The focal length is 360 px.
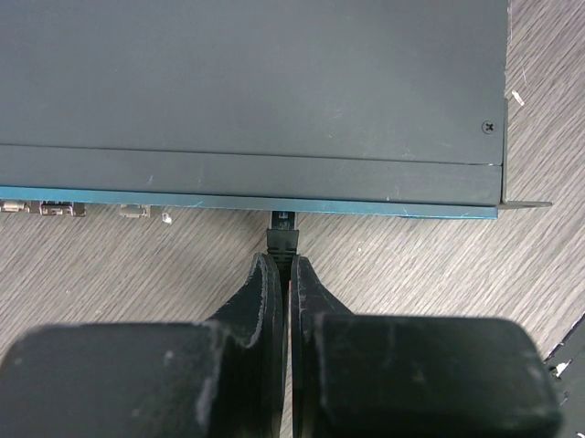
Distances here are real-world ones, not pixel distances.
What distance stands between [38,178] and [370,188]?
0.416 feet

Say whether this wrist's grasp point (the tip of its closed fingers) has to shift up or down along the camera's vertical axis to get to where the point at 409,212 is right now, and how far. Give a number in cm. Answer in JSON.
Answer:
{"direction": "up", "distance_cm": 2.2}

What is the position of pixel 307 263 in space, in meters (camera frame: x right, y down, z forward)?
(0.005, 0.015, 0.132)

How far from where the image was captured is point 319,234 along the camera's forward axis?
178mm

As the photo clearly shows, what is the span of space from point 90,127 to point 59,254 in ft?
0.252

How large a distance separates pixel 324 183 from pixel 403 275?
73 millimetres

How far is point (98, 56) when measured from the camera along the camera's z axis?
0.137 meters

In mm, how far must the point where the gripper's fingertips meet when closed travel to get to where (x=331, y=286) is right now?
39

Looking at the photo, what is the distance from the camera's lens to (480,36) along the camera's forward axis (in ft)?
0.447

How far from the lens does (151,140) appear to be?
0.448 feet

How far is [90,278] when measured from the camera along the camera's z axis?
177mm

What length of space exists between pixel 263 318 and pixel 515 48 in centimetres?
19.0

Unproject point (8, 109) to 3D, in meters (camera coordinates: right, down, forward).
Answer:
(-0.109, -0.043, 0.136)

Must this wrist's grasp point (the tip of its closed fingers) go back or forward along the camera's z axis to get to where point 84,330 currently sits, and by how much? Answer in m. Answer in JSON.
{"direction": "back", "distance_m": 0.115}

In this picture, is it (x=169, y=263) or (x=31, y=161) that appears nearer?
(x=31, y=161)

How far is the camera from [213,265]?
0.583ft

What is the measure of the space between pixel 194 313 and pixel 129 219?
57 mm

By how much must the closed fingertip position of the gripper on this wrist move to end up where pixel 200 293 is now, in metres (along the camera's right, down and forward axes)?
(-0.043, 0.018, 0.028)

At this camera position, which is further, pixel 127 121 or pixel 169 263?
pixel 169 263

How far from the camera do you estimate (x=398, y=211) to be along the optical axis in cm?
13.6

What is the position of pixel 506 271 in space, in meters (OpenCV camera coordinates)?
(0.107, 0.025, 0.178)

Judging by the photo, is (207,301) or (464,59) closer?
(464,59)

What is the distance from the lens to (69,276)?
0.177 metres

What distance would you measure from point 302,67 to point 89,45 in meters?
0.083

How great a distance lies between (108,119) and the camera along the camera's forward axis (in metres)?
0.136
